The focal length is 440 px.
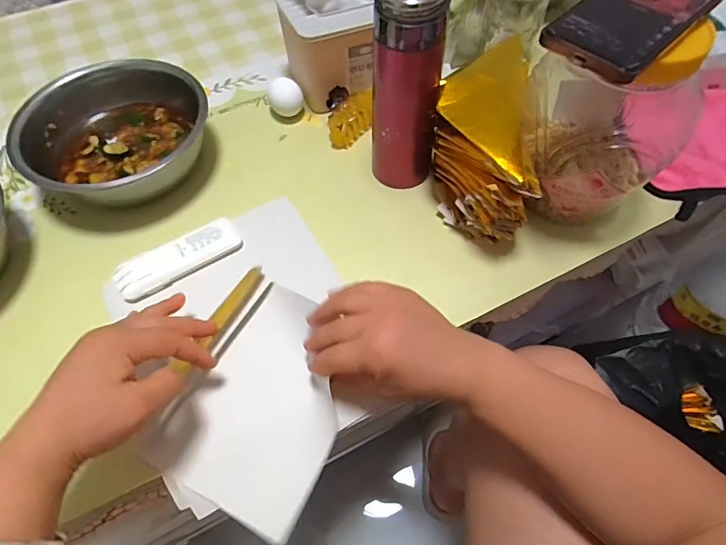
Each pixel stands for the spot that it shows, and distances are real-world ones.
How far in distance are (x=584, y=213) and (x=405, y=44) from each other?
0.245 m

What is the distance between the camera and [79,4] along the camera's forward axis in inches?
29.33

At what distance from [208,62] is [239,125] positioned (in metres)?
0.149

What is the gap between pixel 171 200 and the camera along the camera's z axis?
53.1 centimetres

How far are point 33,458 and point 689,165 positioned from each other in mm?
645

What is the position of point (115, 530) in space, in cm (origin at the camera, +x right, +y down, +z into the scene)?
(-40.9, 42.9, 72.2)

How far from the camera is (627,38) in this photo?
1.041 feet

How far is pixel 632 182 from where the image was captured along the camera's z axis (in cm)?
44.3

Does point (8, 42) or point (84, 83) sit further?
point (8, 42)

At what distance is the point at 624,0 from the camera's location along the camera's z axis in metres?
0.340

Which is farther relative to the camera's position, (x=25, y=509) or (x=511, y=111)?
(x=511, y=111)

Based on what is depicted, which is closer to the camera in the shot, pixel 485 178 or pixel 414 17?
pixel 414 17

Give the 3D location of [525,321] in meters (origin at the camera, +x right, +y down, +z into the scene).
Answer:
(0.308, 0.095, 0.822)

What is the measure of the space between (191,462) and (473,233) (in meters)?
0.345

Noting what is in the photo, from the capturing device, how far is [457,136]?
40.9 cm

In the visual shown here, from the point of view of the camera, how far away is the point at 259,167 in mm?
551

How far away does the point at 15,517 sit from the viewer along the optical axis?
240mm

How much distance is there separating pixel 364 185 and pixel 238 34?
34.3cm

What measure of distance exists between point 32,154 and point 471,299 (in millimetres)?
492

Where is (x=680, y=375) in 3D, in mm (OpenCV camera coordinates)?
(520, 169, 703)

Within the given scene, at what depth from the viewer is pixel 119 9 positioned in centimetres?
74.5

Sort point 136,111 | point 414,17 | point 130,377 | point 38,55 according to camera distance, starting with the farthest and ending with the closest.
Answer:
point 38,55, point 136,111, point 414,17, point 130,377

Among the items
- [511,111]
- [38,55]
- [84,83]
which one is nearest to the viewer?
[511,111]
